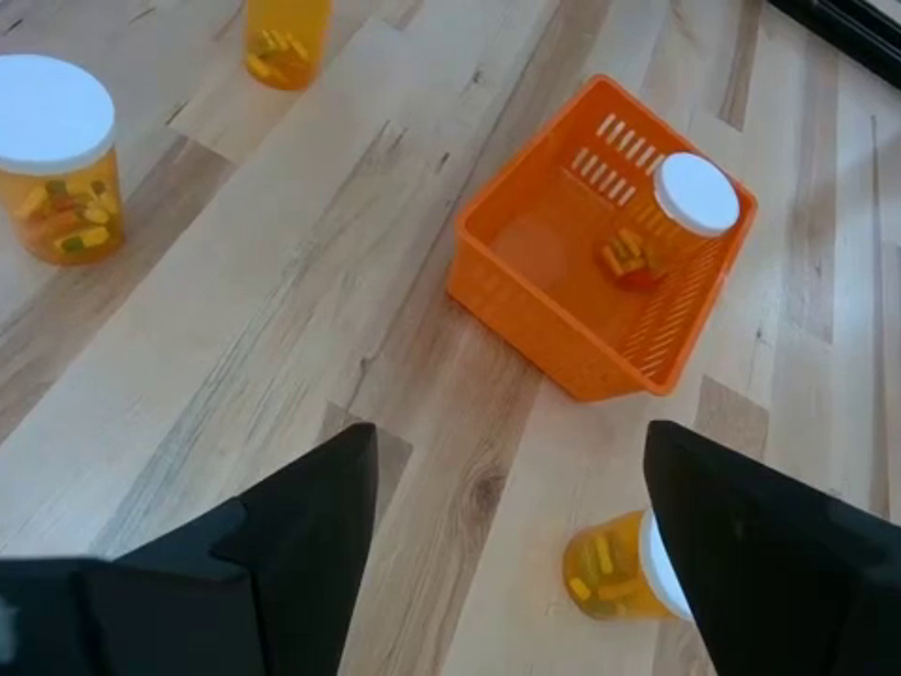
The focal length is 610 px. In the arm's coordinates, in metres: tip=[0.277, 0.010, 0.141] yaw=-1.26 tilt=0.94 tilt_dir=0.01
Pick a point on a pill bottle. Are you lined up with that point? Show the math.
Pill bottle: at (30, 109)
Going straight down, the gripper lands at: (343, 581)
Error right in the image ≈ -0.128 m
Error up in the image ≈ 0.122 m
Image right, in the arm's axes = (cos(yaw), sin(yaw)) = (cos(-1.26), sin(-1.26)) = (0.306, -0.952)
Image up, in the arm's axes = (-sin(yaw), cos(yaw)) = (0.952, 0.306)
Move = error right × image right + error up × image up = -0.128 × (0.306, -0.952) + 0.122 × (0.952, 0.306) = (0.077, 0.159) m
Target = tip + move = (0.277, 0.010) + (0.077, 0.159) = (0.354, 0.169) m
Distance to move = √(0.077² + 0.159²) = 0.177 m
Lined up (within 0.02 m)? 0.177 ≥ 0.02, so no
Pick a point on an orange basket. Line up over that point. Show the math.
Orange basket: at (535, 213)
Going straight down, the gripper lands at: (343, 581)
Error right in the image ≈ 0.087 m
Error up in the image ≈ 0.198 m
Image right, in the arm's axes = (cos(yaw), sin(yaw)) = (cos(-1.26), sin(-1.26)) = (0.306, -0.952)
Image up, in the arm's axes = (-sin(yaw), cos(yaw)) = (0.952, 0.306)
Move = error right × image right + error up × image up = 0.087 × (0.306, -0.952) + 0.198 × (0.952, 0.306) = (0.215, -0.022) m
Target = tip + move = (0.277, 0.010) + (0.215, -0.022) = (0.492, -0.012) m
Distance to move = √(0.215² + (-0.022)²) = 0.216 m
Lined up already (within 0.02 m)? 0.216 ≥ 0.02, so no
